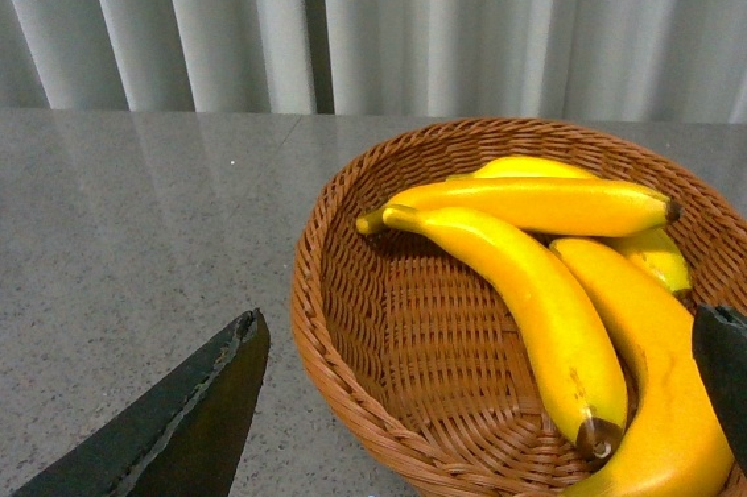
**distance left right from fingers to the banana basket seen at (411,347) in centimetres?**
1.4 to the left

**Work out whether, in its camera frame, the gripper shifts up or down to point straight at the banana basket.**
down

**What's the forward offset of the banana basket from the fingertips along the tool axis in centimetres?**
13.7

